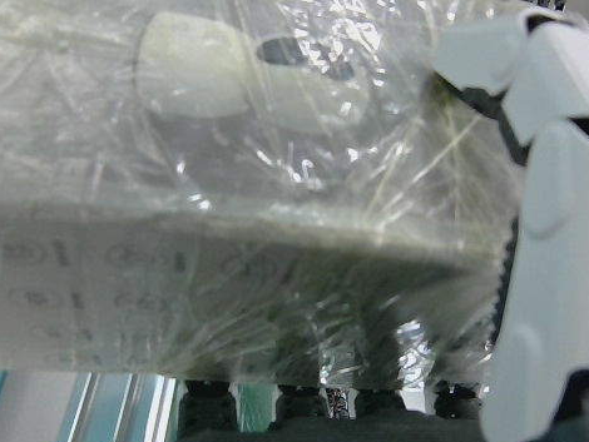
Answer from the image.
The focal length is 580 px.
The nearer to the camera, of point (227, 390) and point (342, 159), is point (342, 159).
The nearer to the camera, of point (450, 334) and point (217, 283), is point (217, 283).
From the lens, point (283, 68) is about 16.7 cm away.
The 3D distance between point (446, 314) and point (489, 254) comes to 2.9 cm.
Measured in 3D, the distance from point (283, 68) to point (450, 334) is 9.8 cm.
